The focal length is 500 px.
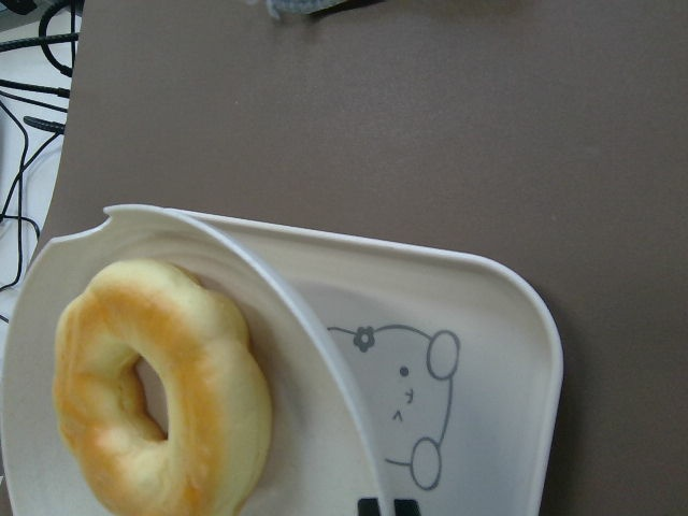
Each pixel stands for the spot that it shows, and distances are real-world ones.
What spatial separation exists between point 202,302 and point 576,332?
12.6 cm

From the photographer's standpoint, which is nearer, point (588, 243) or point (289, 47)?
point (588, 243)

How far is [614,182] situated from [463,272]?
58mm

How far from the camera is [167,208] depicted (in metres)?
0.276

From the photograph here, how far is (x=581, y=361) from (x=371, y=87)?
13.5 centimetres

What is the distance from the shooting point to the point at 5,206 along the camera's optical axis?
0.499 meters

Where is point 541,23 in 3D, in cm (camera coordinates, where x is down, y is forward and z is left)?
(-8.3, 17.7, -7.0)

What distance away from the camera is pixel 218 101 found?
259 millimetres

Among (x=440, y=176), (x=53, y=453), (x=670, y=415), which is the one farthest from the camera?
(x=53, y=453)

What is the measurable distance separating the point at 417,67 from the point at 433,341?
0.110m

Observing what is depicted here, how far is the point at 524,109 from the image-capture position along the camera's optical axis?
179 millimetres

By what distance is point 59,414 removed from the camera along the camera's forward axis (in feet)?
0.627

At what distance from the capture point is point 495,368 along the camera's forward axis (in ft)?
0.585

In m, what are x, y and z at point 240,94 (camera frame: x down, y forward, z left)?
(-0.082, 0.251, 0.053)

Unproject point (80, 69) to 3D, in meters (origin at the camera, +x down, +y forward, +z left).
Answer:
(-0.123, 0.327, 0.175)

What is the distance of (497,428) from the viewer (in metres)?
0.177

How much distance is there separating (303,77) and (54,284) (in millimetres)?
141

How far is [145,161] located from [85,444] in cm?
16.2

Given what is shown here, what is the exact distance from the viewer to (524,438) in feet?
0.556

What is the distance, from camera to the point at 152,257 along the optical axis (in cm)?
20.0

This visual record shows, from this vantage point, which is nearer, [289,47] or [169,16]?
[289,47]

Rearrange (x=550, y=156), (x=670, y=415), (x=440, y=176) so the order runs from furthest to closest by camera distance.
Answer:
(x=440, y=176)
(x=550, y=156)
(x=670, y=415)

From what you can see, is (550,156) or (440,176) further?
(440,176)
